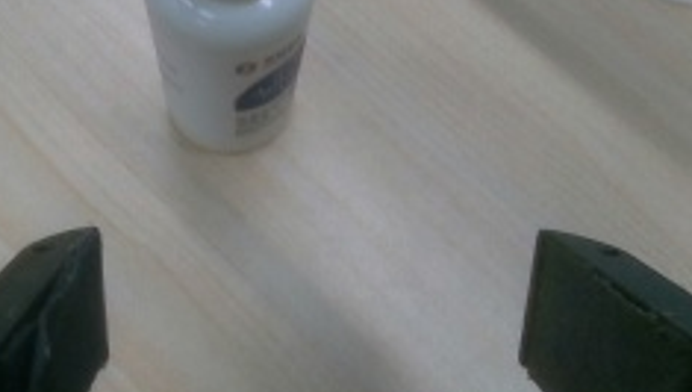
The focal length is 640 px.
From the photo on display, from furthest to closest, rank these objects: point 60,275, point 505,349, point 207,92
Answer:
point 505,349 → point 207,92 → point 60,275

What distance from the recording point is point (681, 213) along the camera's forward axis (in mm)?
168

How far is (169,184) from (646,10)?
0.135 metres

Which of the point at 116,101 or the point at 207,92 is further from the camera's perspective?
the point at 116,101

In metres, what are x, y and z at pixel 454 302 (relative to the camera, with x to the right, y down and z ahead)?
(0.024, 0.024, 0.150)

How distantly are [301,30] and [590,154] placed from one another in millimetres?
88

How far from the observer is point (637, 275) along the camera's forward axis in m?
0.087

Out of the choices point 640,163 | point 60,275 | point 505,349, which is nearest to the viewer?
point 60,275

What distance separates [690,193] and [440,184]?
6.3cm

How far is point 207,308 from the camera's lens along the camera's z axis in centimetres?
13.9

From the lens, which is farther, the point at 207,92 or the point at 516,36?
the point at 516,36

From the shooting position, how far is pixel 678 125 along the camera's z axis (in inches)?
6.92

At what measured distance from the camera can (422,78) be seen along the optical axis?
0.167 m

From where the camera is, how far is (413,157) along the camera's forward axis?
160mm

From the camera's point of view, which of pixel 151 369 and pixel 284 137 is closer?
pixel 151 369

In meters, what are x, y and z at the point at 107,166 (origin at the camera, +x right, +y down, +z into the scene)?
(-0.056, -0.007, 0.145)

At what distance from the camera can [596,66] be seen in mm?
177

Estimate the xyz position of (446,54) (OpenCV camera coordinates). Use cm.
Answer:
(2.5, -3.6, 17.1)

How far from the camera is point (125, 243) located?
140mm

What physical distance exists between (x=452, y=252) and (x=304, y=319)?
3.8cm

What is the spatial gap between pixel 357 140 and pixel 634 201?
0.069 meters

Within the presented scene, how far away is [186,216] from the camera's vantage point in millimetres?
145
